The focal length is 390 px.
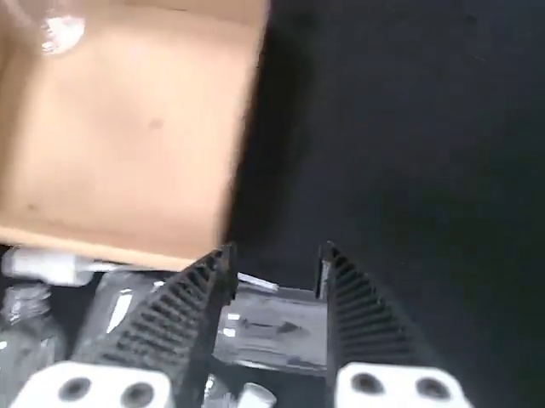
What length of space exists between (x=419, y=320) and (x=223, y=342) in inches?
4.41

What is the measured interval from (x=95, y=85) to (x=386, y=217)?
0.184 m

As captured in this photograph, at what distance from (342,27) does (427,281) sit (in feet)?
0.507

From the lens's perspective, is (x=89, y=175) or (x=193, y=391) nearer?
(x=193, y=391)

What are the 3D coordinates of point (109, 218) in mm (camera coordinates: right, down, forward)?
(-92, 10, 225)

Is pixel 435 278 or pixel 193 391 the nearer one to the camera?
pixel 193 391

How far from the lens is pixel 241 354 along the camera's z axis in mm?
220

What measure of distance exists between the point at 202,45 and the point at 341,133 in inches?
3.74

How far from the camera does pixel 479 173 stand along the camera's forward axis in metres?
0.221

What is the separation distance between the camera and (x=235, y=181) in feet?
0.737

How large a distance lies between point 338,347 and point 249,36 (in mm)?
189

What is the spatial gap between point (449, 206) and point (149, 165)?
17.4 cm

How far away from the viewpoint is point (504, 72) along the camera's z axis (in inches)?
8.73

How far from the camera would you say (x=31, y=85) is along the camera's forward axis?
227mm

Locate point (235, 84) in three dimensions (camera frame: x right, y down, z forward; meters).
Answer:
(-0.019, -0.067, 0.223)

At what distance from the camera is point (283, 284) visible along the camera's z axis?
0.223 metres

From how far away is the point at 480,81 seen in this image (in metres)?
0.222

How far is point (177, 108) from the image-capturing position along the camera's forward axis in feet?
0.734

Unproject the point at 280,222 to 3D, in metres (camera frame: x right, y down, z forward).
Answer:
(0.008, 0.013, 0.225)

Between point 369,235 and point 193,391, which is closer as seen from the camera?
point 193,391

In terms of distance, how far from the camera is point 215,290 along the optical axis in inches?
4.36
